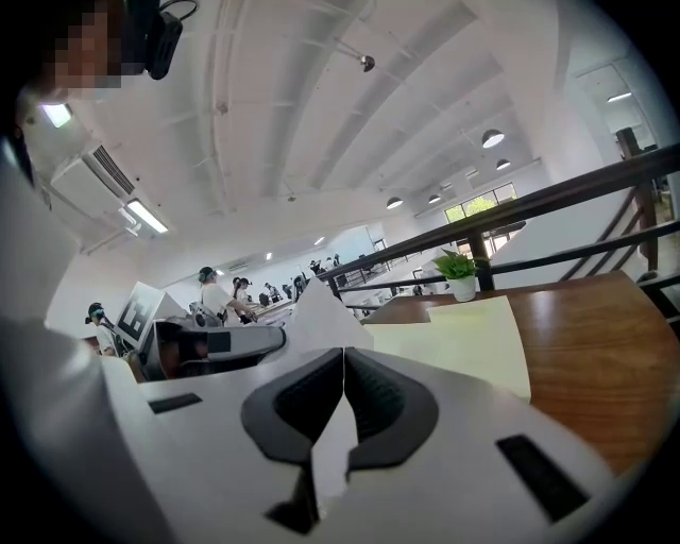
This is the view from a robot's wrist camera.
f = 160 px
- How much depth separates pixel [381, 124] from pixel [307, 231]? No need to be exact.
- 1.6 metres.
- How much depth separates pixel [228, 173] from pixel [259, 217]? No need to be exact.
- 1.4 metres.
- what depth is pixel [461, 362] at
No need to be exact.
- 0.3 metres.
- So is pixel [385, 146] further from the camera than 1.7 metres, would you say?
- Yes.
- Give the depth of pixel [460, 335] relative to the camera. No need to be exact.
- 0.3 metres.
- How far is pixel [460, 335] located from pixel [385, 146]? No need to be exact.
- 4.5 metres.
